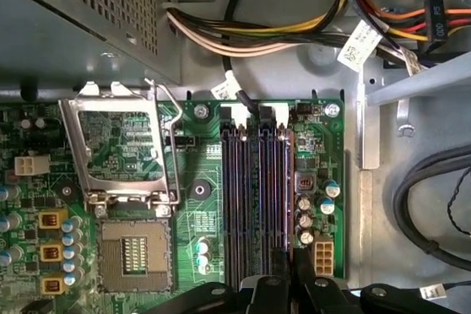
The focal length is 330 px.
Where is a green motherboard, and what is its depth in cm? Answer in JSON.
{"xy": [200, 219], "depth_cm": 18.6}
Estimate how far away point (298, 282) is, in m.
0.123
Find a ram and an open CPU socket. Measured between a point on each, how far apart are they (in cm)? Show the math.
Ram: pixel (287, 203), depth ≈ 17.8 cm
Open CPU socket: pixel (132, 253), depth ≈ 18.6 cm
Difference across the image ≈ 9.1 cm
Depth difference = 18.6 - 17.8 = 0.8 cm
Distance = sqrt(difference across the image^2 + depth difference^2) = sqrt(9.1^2 + 0.8^2) = 9.1 cm
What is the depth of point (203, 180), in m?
0.184
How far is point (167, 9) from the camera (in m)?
0.166
